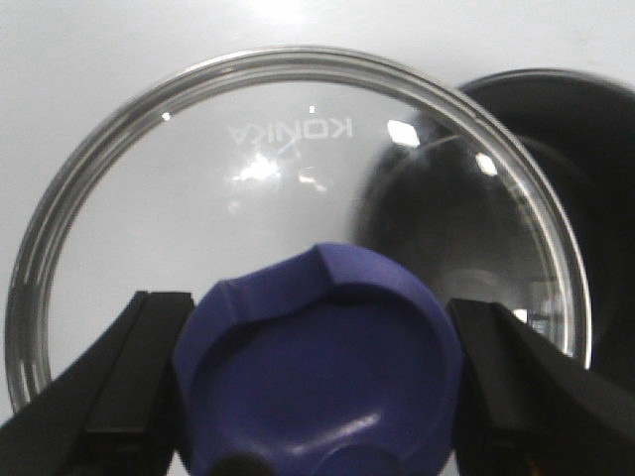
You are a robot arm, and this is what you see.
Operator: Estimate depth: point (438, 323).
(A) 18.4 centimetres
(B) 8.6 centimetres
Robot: B
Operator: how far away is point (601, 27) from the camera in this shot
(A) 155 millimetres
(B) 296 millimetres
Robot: B
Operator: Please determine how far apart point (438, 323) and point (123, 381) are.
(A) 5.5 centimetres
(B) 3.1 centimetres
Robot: A
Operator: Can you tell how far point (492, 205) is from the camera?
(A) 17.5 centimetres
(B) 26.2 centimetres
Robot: A
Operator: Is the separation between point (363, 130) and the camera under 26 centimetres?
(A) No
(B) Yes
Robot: B
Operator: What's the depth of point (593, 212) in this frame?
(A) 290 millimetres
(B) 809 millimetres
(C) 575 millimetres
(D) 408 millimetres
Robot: A
